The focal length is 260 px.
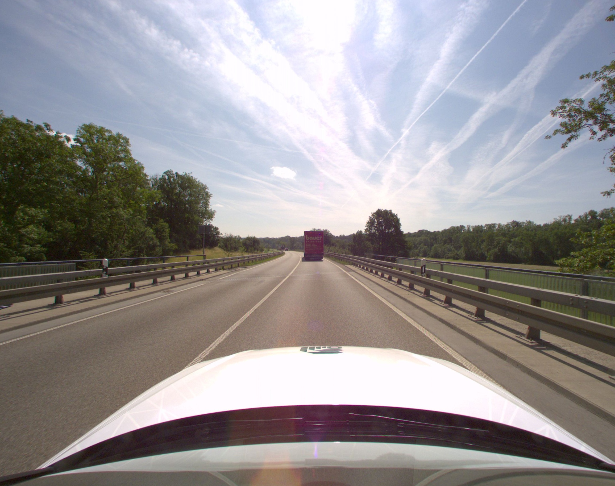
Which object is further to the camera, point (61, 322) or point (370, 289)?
point (370, 289)

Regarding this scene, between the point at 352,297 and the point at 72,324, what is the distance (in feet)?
22.3

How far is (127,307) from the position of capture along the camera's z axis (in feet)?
24.1

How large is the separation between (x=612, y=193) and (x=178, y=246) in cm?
7024

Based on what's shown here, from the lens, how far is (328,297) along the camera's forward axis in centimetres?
807

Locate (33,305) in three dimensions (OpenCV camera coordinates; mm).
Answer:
(-6860, 1555, 6730)

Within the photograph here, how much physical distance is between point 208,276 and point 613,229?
23575 mm

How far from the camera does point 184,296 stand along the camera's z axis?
350 inches

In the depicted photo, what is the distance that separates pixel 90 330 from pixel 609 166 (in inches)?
748

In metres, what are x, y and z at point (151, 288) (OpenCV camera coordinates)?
(-5.95, 1.71, 10.10)

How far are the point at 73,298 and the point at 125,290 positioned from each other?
1544 millimetres

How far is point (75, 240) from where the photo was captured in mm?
33083

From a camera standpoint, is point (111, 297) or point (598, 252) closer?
point (111, 297)

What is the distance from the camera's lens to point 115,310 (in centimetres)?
689

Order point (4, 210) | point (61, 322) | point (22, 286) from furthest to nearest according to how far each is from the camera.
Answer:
point (4, 210), point (22, 286), point (61, 322)

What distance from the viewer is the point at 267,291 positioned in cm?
955

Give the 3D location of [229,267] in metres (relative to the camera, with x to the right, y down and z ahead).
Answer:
(-6.18, 1.96, 20.95)

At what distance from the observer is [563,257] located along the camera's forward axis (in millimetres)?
15615

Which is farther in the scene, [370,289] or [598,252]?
[598,252]

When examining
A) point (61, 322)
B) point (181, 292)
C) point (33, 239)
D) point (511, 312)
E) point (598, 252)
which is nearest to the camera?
point (511, 312)

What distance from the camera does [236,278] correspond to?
14517 millimetres

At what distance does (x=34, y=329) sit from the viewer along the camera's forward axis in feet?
17.6

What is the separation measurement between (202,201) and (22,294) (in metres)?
77.7
